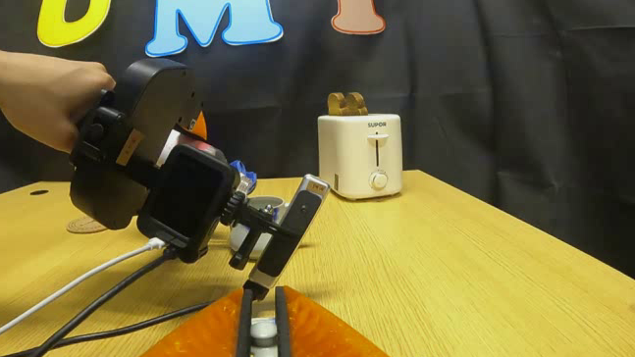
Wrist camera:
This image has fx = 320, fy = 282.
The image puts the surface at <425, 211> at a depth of 50.1 cm.
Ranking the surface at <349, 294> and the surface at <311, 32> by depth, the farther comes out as the surface at <311, 32>.
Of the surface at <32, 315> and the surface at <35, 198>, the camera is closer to the surface at <32, 315>.
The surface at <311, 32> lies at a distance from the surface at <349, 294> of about 67.6 cm.
